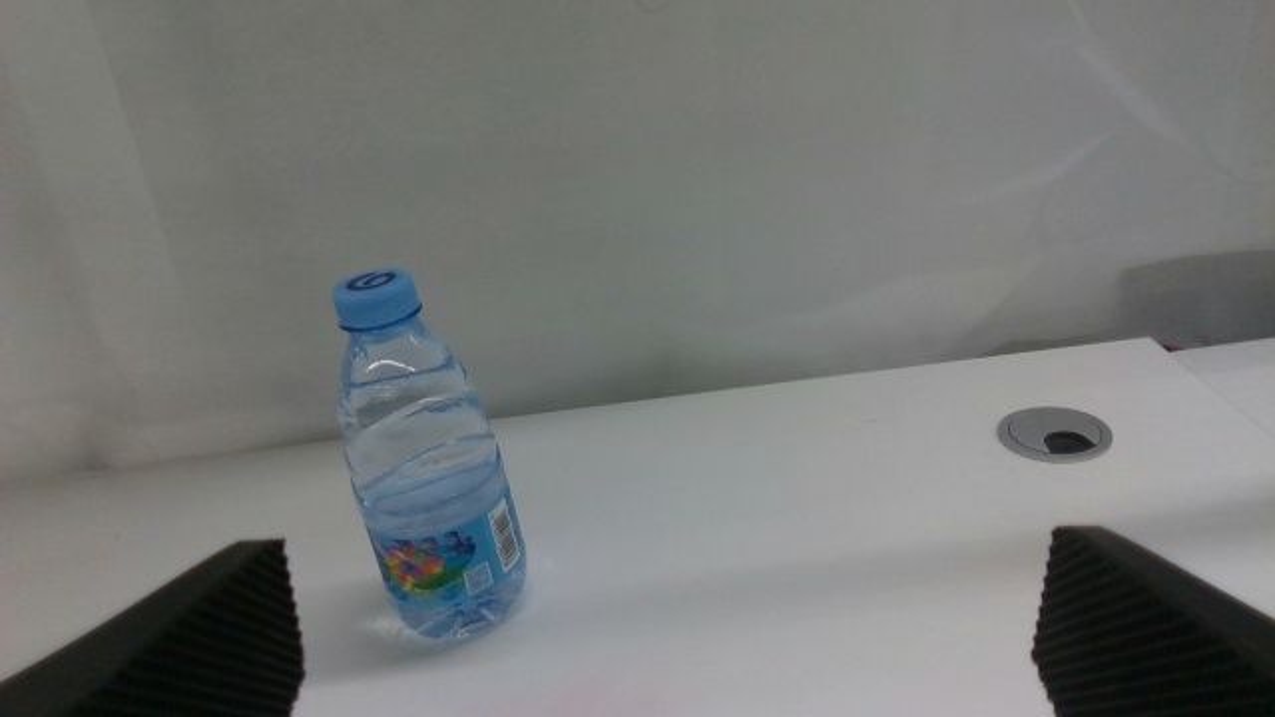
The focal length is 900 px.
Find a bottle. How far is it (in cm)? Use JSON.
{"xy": [423, 451], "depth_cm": 36.7}
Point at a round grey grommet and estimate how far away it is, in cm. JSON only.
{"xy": [1050, 435], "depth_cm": 48.9}
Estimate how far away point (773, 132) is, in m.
0.542
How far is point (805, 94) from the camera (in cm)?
53.3
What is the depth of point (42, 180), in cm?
51.9
